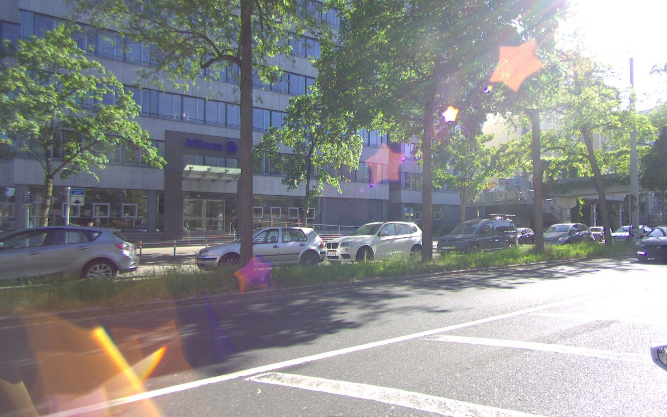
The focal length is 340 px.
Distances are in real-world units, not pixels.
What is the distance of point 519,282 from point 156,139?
88.6 ft

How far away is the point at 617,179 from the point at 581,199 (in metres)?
16.9

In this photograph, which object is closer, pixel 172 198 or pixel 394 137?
pixel 394 137

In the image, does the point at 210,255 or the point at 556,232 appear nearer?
the point at 210,255

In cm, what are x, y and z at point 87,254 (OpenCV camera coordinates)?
(-594, 99, 817)

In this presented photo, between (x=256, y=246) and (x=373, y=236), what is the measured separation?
14.8 ft

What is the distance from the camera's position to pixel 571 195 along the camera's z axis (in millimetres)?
40400

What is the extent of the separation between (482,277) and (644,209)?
2405 inches

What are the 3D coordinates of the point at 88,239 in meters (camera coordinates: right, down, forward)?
(-5.99, 0.66, 8.27)

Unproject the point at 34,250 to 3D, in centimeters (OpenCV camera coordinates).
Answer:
(-671, 84, 761)

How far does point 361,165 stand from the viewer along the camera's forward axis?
3653cm

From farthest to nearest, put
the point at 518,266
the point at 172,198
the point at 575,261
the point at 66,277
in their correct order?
the point at 172,198 > the point at 575,261 > the point at 518,266 > the point at 66,277

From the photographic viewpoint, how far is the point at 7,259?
24.3 ft

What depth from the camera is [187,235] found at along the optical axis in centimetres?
2397

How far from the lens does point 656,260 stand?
1301cm

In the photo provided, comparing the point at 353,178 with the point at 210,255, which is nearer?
the point at 210,255

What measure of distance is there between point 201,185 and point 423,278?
23341mm

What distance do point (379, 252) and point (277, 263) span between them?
190 inches

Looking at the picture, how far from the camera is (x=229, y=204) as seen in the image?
98.4ft

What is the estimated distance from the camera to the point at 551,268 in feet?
36.9

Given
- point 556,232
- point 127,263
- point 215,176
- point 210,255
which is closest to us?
point 127,263

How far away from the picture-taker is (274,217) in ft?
107

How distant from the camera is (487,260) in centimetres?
1197
